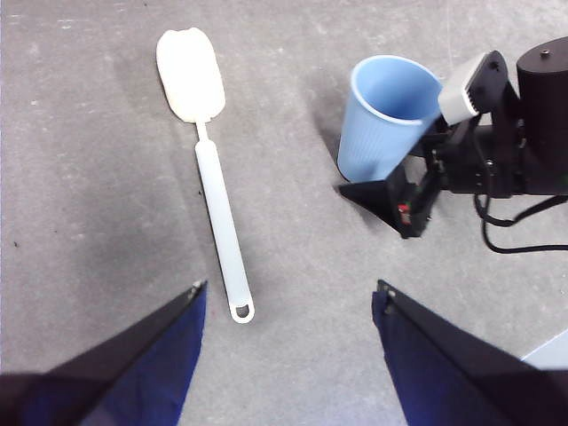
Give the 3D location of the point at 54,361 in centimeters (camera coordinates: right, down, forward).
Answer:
(-16.6, 10.4, 28.4)

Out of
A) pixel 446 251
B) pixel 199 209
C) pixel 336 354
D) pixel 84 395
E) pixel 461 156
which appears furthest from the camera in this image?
pixel 446 251

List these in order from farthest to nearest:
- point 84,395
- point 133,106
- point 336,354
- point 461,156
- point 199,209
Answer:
point 133,106
point 199,209
point 336,354
point 461,156
point 84,395

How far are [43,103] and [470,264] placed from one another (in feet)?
1.461

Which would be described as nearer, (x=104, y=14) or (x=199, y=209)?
(x=199, y=209)

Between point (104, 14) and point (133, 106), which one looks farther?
point (104, 14)

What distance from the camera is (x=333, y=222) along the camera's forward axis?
1.311 ft

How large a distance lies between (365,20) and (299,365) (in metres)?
0.463

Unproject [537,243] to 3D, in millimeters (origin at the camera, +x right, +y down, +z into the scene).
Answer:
(283, 34, 466)

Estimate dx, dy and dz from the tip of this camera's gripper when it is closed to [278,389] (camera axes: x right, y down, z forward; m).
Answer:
(-0.010, 0.111, 0.186)

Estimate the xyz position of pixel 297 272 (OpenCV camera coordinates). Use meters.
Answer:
(0.006, 0.054, 0.365)

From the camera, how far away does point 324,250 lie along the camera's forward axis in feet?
1.257

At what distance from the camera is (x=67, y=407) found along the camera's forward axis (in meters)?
0.064

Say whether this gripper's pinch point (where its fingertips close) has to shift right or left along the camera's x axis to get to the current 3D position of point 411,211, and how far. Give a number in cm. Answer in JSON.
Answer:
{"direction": "right", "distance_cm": 10.0}

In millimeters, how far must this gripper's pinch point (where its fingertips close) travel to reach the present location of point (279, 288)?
225

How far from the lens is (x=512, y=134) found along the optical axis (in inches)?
11.51

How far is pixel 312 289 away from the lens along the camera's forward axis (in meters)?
0.362

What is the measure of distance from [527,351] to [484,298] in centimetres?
6.3

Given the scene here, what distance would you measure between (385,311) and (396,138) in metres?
0.245

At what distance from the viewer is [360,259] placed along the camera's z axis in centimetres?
39.0

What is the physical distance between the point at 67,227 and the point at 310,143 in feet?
0.805

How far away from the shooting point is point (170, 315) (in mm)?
105

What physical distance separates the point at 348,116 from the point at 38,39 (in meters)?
0.312

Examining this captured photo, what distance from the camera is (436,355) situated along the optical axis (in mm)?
91

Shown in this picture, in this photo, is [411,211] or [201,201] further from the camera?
[201,201]

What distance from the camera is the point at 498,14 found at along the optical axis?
669 millimetres

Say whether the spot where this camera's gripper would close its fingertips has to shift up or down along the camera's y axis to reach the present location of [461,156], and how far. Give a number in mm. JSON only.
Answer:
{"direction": "up", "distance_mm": 72}
